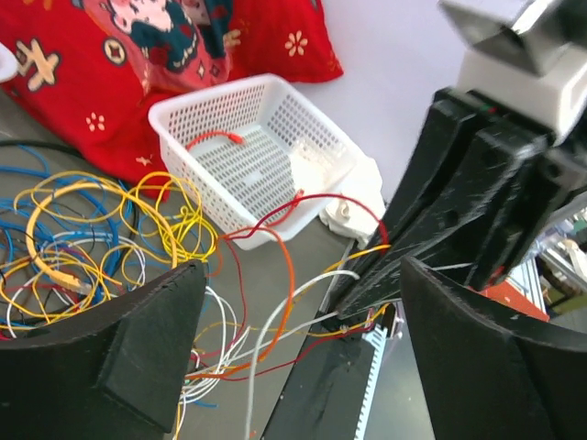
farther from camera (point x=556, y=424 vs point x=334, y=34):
Point x=334, y=34
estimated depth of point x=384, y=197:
86.5 cm
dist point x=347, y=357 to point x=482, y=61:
46.5 cm
